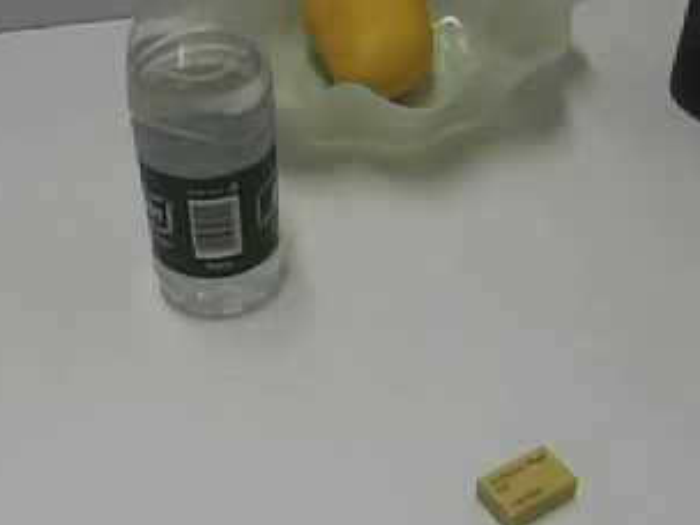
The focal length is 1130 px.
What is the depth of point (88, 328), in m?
0.510
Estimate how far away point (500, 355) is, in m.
0.487
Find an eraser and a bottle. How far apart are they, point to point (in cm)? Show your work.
Eraser: pixel (537, 482), depth ≈ 42.6 cm
Bottle: pixel (199, 84), depth ≈ 42.9 cm
Difference in the image plane ≈ 19.7 cm
Depth difference = 42.9 - 42.6 = 0.3 cm
Distance = √(difference in the image plane² + depth difference²) = √(19.7² + 0.3²) = 19.7 cm
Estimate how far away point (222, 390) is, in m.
0.480
